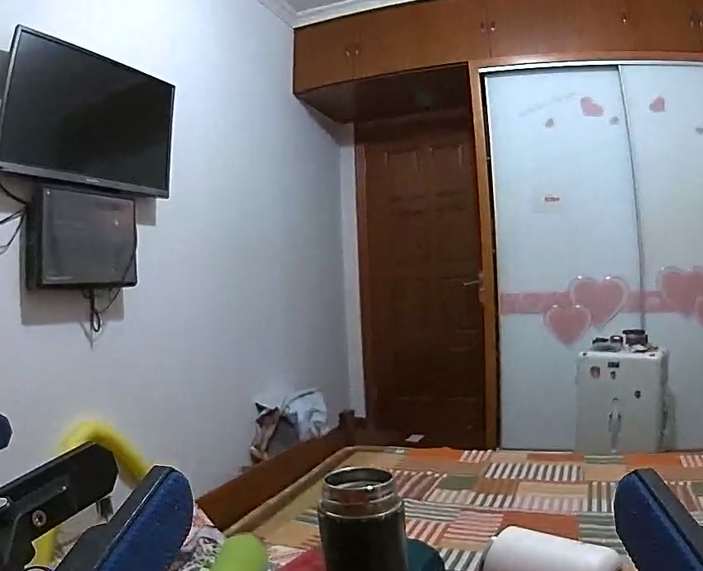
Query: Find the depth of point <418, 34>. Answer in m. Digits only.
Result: 2.48
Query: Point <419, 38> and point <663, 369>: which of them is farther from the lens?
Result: point <419, 38>
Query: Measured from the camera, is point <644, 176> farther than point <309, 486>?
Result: Yes.
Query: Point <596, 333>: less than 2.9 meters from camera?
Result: Yes.
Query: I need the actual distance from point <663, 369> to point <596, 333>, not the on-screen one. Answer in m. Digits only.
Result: 0.47
